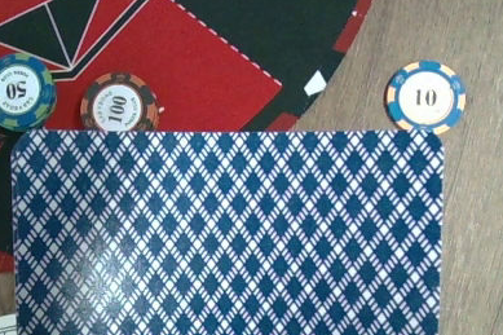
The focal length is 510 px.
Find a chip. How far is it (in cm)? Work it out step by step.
Location: (426, 92)
Endpoints: (387, 90), (464, 102)
Size in the image = √((464 − 387)² + (102 − 90)²) = 78 px
True size ≈ 4.0 cm
Depth = focal length × true size / size in the image = 510 × 4.0 / 78 = 26.2 cm
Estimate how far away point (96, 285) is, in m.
0.072
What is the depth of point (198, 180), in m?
0.072
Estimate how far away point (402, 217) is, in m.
0.068
